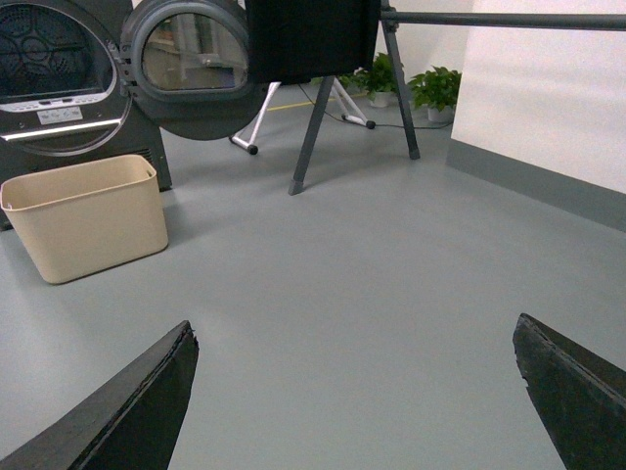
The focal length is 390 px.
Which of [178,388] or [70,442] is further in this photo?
[178,388]

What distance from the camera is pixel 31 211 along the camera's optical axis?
91.9cm

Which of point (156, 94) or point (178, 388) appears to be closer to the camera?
point (178, 388)

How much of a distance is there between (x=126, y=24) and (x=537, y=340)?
1.352m

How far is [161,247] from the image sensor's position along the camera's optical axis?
115.0cm

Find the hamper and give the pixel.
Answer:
[87, 214]

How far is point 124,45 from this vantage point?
3.718 feet

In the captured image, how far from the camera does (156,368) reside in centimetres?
8.0

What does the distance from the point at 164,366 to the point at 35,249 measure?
1.112 m

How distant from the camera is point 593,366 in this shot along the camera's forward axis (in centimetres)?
7.7

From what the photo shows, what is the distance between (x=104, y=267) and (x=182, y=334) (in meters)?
1.134

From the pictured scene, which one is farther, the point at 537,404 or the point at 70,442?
the point at 537,404

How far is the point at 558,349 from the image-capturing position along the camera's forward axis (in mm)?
83

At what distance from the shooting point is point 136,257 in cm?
112.1

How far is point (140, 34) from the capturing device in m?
1.107

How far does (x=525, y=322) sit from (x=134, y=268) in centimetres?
114.9

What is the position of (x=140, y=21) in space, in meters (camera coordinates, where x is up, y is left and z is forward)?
(0.621, 0.491, 1.095)

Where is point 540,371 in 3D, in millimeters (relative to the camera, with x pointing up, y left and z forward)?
(-30, -52, 88)
